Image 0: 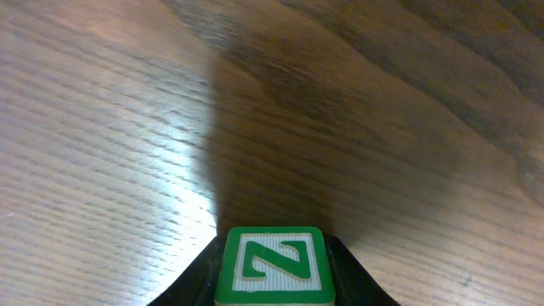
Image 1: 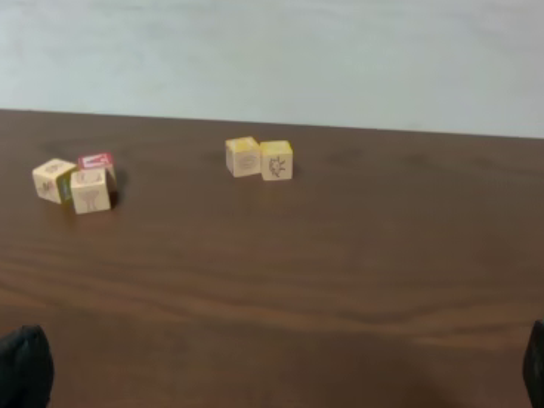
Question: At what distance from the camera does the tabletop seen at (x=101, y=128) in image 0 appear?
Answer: 79 mm

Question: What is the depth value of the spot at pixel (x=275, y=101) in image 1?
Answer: 592 mm

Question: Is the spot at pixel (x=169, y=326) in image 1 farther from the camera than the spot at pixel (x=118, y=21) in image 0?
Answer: yes

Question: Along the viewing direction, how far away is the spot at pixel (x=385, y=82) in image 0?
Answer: 74 mm

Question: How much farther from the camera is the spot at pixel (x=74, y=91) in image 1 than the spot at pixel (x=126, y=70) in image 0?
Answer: 547 mm

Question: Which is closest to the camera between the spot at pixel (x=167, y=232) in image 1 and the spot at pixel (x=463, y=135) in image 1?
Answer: the spot at pixel (x=167, y=232) in image 1

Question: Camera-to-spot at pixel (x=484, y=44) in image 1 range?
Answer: 530 mm

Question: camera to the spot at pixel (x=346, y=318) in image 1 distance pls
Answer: 331 mm

